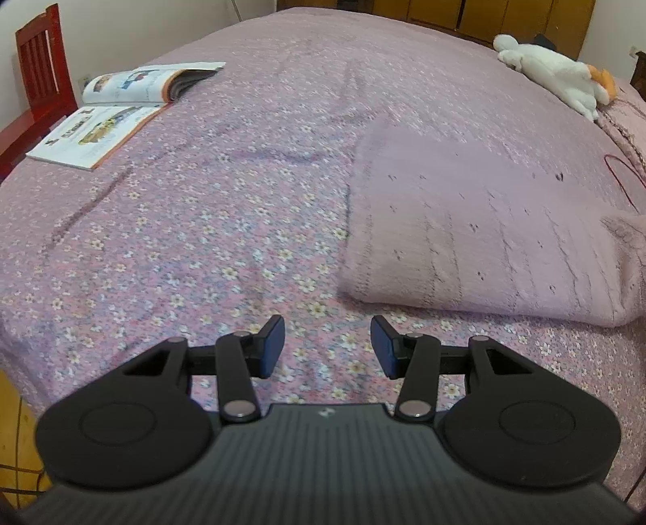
nearer the camera? the open magazine near <117, 108> or the white plush toy near <556, 76>
Answer in a sentence.
Answer: When the open magazine near <117, 108> and the white plush toy near <556, 76> are compared by distance to the camera, the closer is the open magazine.
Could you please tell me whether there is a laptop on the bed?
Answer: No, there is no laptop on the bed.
Point <376, 225> closer than 20 centimeters to the lens?
Answer: no
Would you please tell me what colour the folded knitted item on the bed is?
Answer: The folded knitted item is pale pink.
Compute the depth of the floral bedspread near <201, 225> in camera coordinates. Answer in a sentence.
Answer: The camera's distance to the floral bedspread near <201, 225> comes out to 24.4 centimeters.
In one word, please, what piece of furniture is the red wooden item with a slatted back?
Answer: Chair
is point <493, 302> nearer to camera compared to point <527, 214>
Answer: yes
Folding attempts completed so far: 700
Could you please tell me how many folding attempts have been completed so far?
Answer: 700 folding attempts
